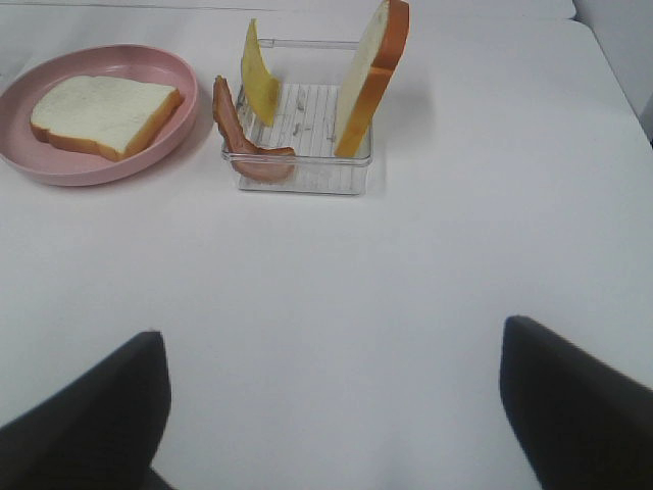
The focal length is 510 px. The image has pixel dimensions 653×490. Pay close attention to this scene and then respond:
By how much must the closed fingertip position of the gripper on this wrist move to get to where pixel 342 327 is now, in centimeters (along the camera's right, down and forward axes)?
(1.2, 4.6, 26.8)

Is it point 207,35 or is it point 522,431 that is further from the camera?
point 207,35

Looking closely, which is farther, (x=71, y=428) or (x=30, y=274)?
(x=30, y=274)

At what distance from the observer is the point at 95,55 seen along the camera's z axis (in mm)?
584

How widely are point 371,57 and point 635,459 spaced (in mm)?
400

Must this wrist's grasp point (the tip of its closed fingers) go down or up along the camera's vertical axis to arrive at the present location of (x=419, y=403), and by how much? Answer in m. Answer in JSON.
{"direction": "down", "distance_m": 0.090}

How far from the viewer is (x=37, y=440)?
0.245ft

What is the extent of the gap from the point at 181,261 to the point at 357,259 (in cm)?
14.8

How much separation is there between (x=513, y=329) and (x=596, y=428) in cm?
3.1

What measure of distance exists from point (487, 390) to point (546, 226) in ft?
0.549

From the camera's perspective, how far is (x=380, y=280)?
0.414 m

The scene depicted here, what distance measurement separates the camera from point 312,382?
0.361 m

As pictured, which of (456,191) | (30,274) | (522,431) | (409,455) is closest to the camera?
(522,431)

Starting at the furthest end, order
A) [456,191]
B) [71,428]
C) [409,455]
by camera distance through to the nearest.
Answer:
[456,191]
[409,455]
[71,428]

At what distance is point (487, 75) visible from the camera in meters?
0.592

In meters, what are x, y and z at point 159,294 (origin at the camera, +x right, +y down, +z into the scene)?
(-0.133, 0.055, 0.409)

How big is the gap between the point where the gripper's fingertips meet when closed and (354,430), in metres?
0.243

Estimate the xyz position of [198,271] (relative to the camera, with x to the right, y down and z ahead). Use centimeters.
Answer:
(-10.6, 3.7, 42.3)

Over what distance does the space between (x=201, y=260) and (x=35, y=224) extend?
0.521 ft

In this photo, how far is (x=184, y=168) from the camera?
0.500m

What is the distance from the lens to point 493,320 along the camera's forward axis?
39.0 centimetres

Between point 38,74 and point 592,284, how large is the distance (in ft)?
1.918

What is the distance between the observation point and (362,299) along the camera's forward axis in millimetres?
403

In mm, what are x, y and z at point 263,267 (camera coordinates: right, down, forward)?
(-52, 35, 424)

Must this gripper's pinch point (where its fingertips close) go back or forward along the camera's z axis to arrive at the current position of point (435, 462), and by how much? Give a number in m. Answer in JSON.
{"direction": "forward", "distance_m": 0.206}

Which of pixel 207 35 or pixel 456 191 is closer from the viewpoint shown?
pixel 456 191

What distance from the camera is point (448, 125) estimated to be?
0.537 meters
